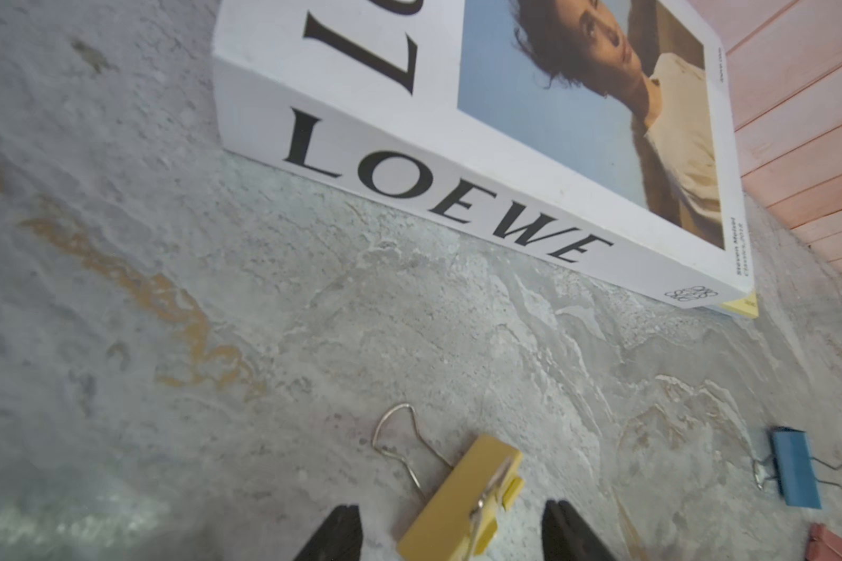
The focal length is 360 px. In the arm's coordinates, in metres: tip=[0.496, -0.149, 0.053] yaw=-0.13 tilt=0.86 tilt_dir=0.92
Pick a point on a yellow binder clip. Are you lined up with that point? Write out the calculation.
Yellow binder clip: at (451, 531)
Where the gripper would land if lowered vertically: (400, 489)
Offset right in the image ≈ 0.013 m
Offset up in the image ≈ -0.011 m
Image right, in the arm's axes = (cos(yaw), sin(yaw)) = (cos(-0.13), sin(-0.13)) = (0.992, -0.130)
Image up, in the arm's axes = (-sin(yaw), cos(yaw)) = (0.130, 0.992)
Move = offset right × image right + offset up × image up = 0.013 × (0.992, -0.130) + (-0.011) × (0.130, 0.992) = (0.011, -0.013) m
Target = tip + move = (0.496, -0.149) + (0.011, -0.013) = (0.507, -0.162) m
Length of the move = √(0.011² + (-0.013)²) = 0.017 m
Lined up (within 0.02 m)? 0.017 < 0.02, so yes
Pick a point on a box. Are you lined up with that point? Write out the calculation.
Box: at (529, 116)
Where the gripper would land if lowered vertically: (400, 489)
Offset right in the image ≈ 0.028 m
Offset up in the image ≈ 0.125 m
Image right, in the arm's axes = (cos(yaw), sin(yaw)) = (cos(-0.13), sin(-0.13)) = (0.992, -0.130)
Image up, in the arm's axes = (-sin(yaw), cos(yaw)) = (0.130, 0.992)
Move = offset right × image right + offset up × image up = 0.028 × (0.992, -0.130) + 0.125 × (0.130, 0.992) = (0.044, 0.120) m
Target = tip + move = (0.496, -0.149) + (0.044, 0.120) = (0.540, -0.029) m
Length of the move = √(0.044² + 0.120²) = 0.128 m
Lined up (within 0.02 m)? 0.128 ≥ 0.02, so no
